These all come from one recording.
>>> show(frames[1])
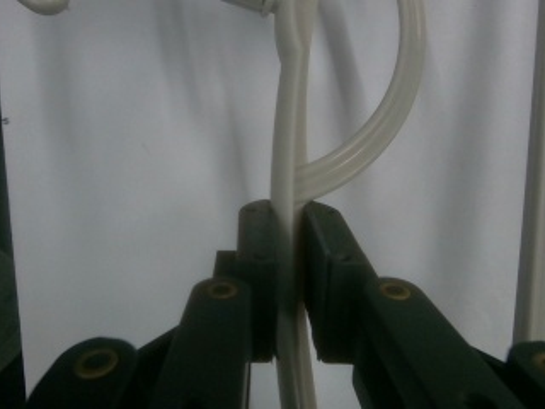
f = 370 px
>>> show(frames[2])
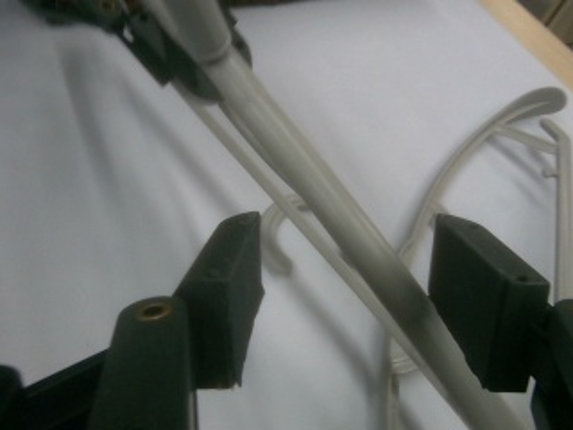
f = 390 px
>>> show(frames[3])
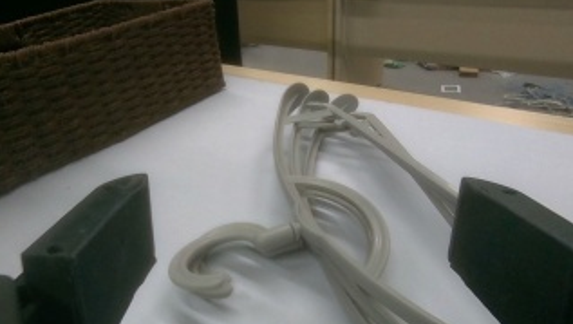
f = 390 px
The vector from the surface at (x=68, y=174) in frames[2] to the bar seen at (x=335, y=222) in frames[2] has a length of 0.20 m.
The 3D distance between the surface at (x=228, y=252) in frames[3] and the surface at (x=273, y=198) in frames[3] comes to 0.07 m.
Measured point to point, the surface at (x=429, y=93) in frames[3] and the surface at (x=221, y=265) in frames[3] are 2.15 m apart.
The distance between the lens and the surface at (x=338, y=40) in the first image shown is 0.17 m.
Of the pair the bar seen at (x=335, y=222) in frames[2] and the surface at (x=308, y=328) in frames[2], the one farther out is the surface at (x=308, y=328) in frames[2].
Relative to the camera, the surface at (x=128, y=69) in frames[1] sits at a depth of 0.16 m.
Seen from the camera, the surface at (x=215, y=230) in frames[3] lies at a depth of 0.29 m.
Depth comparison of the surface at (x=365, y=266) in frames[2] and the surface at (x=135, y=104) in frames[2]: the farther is the surface at (x=135, y=104) in frames[2].
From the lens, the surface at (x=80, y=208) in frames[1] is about 0.16 m away.
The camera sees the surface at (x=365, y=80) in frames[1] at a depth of 0.17 m.
